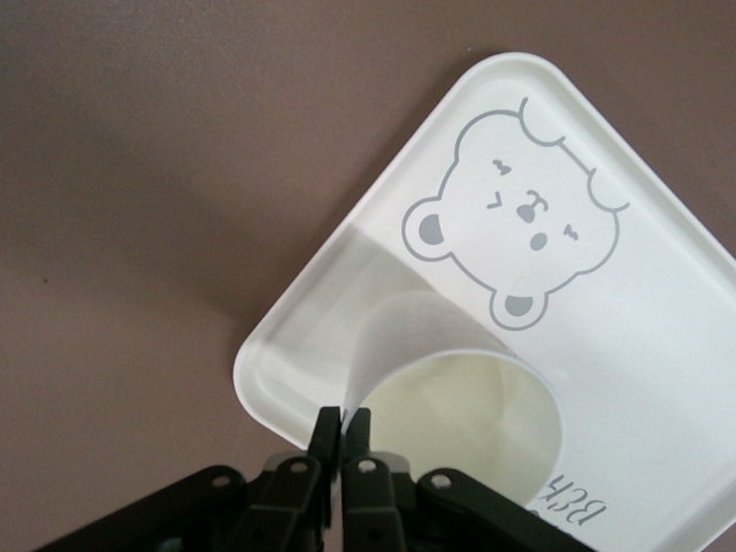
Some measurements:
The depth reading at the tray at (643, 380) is 0.25 m.
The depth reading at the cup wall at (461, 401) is 0.21 m.
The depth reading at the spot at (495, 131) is 0.21 m.
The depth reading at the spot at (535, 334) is 0.24 m.
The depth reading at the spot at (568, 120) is 0.21 m.
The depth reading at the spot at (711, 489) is 0.28 m.
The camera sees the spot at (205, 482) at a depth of 0.11 m.
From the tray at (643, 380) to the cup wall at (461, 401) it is 0.12 m.
